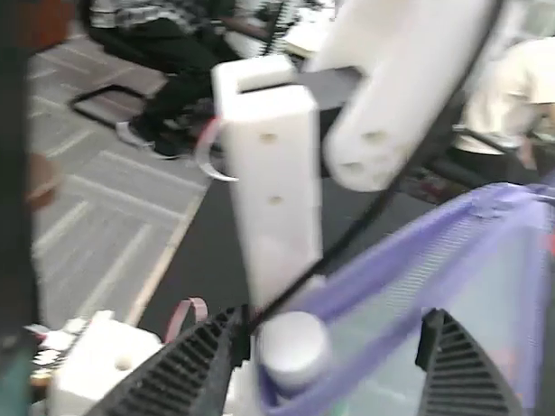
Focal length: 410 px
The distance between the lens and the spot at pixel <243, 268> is 339 millimetres.
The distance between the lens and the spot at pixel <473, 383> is 81 millimetres.
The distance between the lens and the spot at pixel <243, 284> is 329 millimetres.
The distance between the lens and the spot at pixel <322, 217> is 421 millimetres.
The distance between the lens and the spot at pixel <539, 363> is 407 millimetres.
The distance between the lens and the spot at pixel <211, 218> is 358 millimetres.
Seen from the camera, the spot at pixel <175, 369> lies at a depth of 88 millimetres.
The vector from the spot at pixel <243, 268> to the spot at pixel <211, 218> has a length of 54 millimetres.
